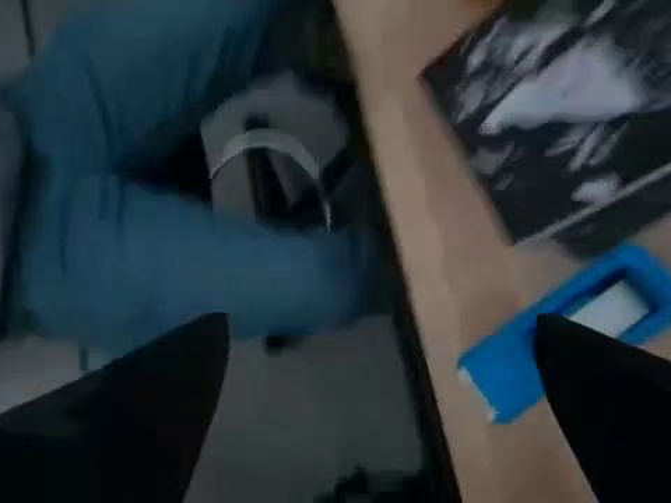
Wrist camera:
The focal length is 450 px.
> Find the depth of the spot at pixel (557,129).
~258mm.
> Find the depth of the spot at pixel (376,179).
~351mm.
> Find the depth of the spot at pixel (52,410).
~61mm.
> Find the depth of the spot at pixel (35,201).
~478mm.
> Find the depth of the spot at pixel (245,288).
~485mm.
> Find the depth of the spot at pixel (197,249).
~488mm.
